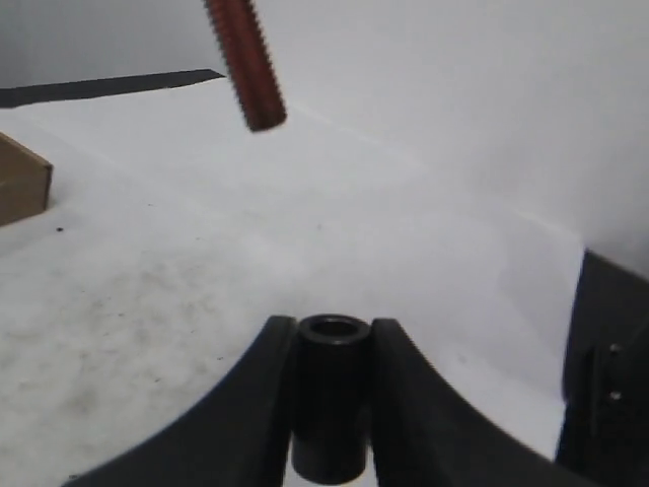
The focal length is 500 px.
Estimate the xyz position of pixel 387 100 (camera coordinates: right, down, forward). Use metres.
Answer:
(0.089, -0.172, 0.713)

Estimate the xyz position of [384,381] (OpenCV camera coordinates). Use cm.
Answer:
(1.1, 3.0, 9.5)

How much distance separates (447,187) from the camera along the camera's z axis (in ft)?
2.259

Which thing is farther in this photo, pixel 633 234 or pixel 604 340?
pixel 633 234

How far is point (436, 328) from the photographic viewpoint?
1.338 ft

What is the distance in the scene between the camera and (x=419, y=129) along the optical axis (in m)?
0.706

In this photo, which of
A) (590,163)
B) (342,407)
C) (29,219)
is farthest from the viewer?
(590,163)

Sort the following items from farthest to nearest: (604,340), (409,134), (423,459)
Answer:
1. (409,134)
2. (604,340)
3. (423,459)

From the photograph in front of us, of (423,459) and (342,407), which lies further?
(342,407)

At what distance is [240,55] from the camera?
0.312ft

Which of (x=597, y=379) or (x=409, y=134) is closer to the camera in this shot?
(x=597, y=379)

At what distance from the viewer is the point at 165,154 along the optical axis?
54.6 centimetres

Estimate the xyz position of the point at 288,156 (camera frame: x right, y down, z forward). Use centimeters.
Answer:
(-4.6, -8.2, 63.0)

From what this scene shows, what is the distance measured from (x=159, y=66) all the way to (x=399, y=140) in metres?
0.455

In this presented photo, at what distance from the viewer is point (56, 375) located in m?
0.278

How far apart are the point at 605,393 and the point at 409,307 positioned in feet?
0.513

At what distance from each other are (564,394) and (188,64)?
0.742m

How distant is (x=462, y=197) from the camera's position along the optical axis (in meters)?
0.670

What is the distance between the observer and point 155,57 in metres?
0.879

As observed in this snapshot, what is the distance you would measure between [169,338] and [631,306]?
473 millimetres

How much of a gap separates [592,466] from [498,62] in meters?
0.468

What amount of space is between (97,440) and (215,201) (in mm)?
268

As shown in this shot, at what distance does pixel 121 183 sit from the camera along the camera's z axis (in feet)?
1.544
